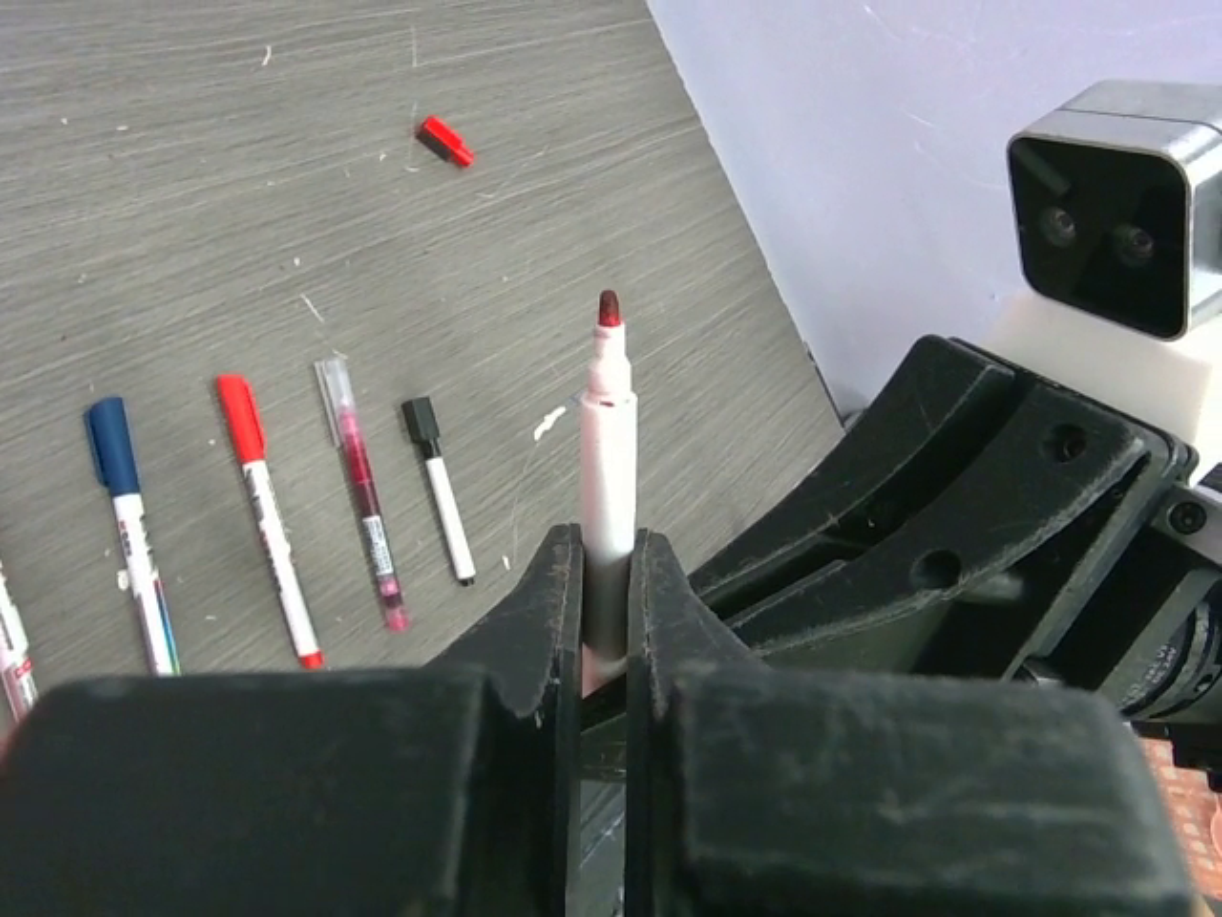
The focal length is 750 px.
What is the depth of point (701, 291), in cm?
57.6
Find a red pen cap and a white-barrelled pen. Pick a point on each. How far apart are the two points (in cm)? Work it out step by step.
Red pen cap: pixel (235, 392), depth ≈ 34.2 cm
White-barrelled pen: pixel (608, 402), depth ≈ 11.6 cm
Difference across the image ≈ 17.3 cm
Depth difference = 34.2 - 11.6 = 22.6 cm
Total distance = √(difference across the image² + depth difference²) = √(17.3² + 22.6²) = 28.5 cm
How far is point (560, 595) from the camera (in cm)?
10.7
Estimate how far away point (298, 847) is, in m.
0.030
